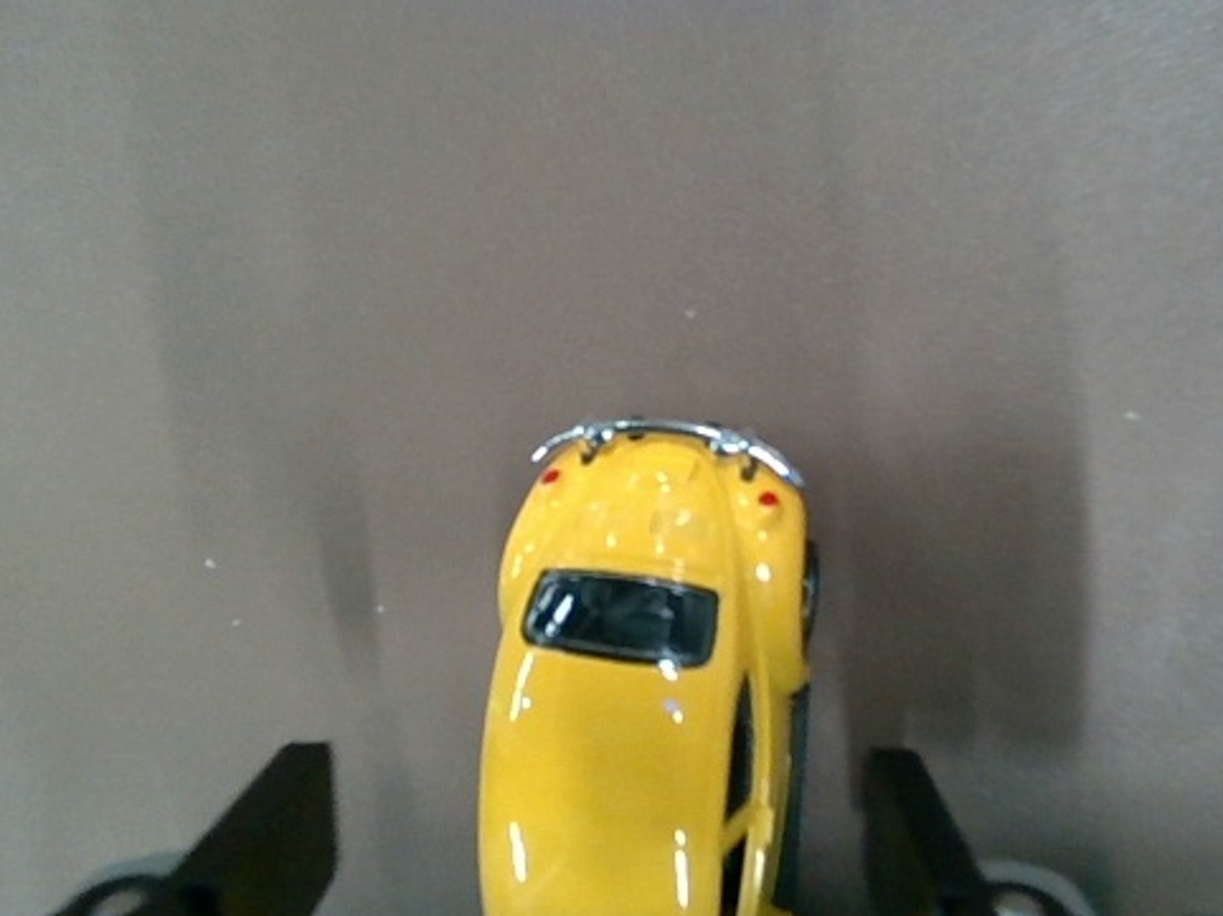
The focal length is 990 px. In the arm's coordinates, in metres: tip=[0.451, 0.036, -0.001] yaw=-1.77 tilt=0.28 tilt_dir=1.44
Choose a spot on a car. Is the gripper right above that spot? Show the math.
Car: at (648, 747)
Spot straight below the gripper: (608, 777)
Error right in the picture ≈ 0.018 m
Error up in the picture ≈ 0.023 m
Picture right, in the arm's axes = (cos(yaw), sin(yaw)) = (cos(-1.77), sin(-1.77)) = (-0.198, -0.980)
Picture up, in the arm's axes = (-sin(yaw), cos(yaw)) = (0.980, -0.198)
Move = error right · picture right + error up · picture up = 0.018 · (-0.198, -0.980) + 0.023 · (0.980, -0.198) = (0.019, -0.022) m
Goal = tip + move = (0.451, 0.036) + (0.019, -0.022) = (0.470, 0.014) m
Distance to move = √(0.019² + (-0.022)²) = 0.029 m
Lined up (within 0.02 m)? 0.029 ≥ 0.02, so no
